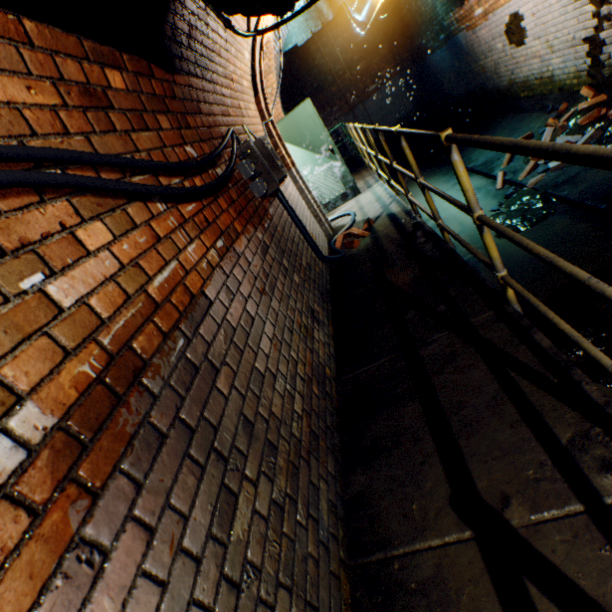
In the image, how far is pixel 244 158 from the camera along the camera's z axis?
3.13 m

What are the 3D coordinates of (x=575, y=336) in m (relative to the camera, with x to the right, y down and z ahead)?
(1.24, 0.14, 1.49)

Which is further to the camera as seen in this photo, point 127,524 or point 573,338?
point 573,338

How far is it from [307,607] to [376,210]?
5.24 metres

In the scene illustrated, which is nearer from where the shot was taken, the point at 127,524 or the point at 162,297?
the point at 127,524

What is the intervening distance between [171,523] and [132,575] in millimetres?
145

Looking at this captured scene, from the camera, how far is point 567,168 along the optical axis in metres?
4.67

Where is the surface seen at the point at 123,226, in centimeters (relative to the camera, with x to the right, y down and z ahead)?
(-71, -31, 123)

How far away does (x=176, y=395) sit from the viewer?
1.11 m

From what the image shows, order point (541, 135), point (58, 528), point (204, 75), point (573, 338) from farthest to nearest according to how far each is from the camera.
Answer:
point (541, 135) > point (204, 75) > point (573, 338) > point (58, 528)

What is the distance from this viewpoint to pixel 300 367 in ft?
7.02

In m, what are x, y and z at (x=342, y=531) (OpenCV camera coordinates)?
(0.19, 1.16, 1.65)

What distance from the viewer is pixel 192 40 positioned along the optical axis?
2.58 metres

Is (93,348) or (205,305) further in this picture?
(205,305)

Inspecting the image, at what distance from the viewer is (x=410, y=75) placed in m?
11.4

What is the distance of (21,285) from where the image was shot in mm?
799

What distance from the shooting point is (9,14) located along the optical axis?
1.01 meters

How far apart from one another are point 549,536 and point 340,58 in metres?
13.7

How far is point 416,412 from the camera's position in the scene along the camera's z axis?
1990 mm

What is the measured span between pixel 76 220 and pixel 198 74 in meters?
2.31

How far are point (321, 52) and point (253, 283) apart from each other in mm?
12771

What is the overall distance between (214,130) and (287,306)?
1623 mm

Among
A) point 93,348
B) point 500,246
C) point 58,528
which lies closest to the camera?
point 58,528
